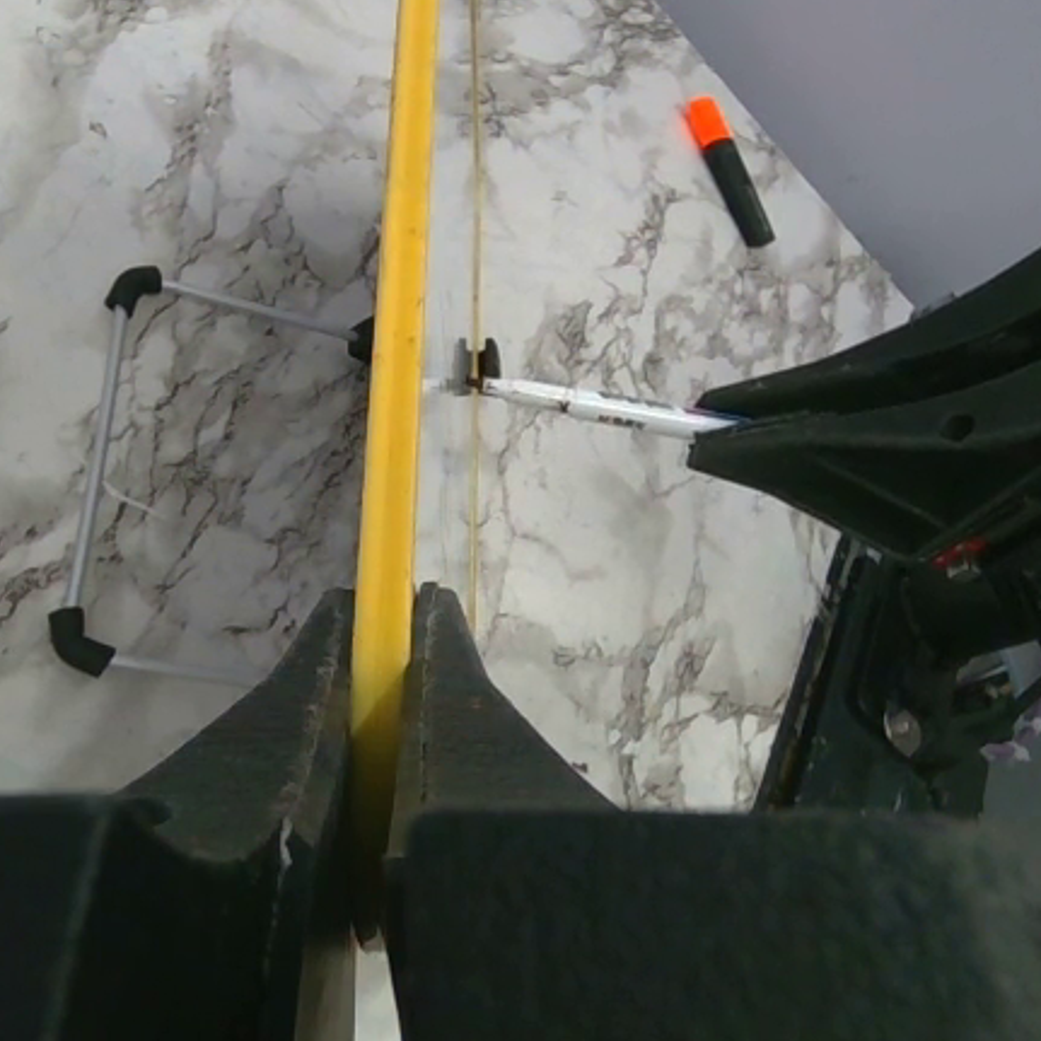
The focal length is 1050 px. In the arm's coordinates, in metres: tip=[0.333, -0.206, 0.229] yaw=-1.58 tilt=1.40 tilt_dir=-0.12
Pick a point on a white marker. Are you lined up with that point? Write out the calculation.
White marker: pixel (590, 406)
Spot straight below the gripper: (26, 837)
Gap right in the picture: about 0.126 m
Gap up in the picture: about 0.126 m
Picture right, in the arm's axes = (cos(yaw), sin(yaw)) = (cos(-1.58), sin(-1.58)) = (-0.009, -1.000)
Picture up, in the arm's axes = (-sin(yaw), cos(yaw)) = (1.000, -0.009)
Move = gap right * picture right + gap up * picture up = 0.126 * (-0.009, -1.000) + 0.126 * (1.000, -0.009) = (0.125, -0.127) m
Goal = tip + move = (0.333, -0.206) + (0.125, -0.127) = (0.458, -0.333) m
Distance to move = sqrt(0.125^2 + (-0.127)^2) = 0.178 m
Lined up (within 0.02 m)? 0.178 >= 0.02, so no
